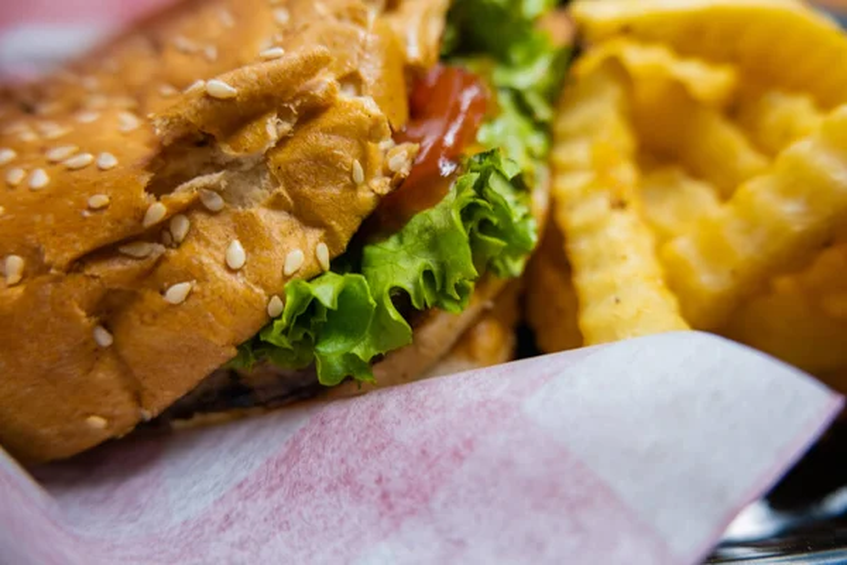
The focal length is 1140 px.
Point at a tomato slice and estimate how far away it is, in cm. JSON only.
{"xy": [436, 139], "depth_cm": 14.9}
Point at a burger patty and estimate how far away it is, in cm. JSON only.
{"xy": [259, 384], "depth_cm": 14.9}
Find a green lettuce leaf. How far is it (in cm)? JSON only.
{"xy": [403, 270], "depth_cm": 13.9}
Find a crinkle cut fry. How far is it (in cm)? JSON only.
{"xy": [607, 215], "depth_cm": 15.5}
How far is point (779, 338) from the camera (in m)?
0.156
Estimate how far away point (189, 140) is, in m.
0.136
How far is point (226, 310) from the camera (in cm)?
13.4
